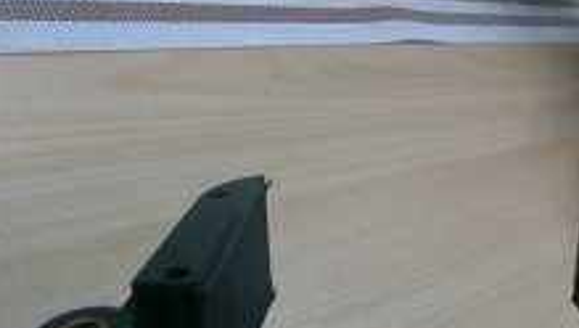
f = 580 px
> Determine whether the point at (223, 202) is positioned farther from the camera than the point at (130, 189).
No
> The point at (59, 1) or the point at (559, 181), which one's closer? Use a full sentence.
Comparing how far the point at (559, 181) and the point at (59, 1) are from the camera, the nearer is the point at (59, 1).
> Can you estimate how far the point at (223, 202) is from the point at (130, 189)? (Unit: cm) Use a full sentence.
The Euclidean distance from the point at (130, 189) to the point at (223, 202) measures 8.1 cm.
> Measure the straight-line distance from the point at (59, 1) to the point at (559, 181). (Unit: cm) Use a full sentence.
The point at (59, 1) and the point at (559, 181) sit about 20.9 cm from each other.
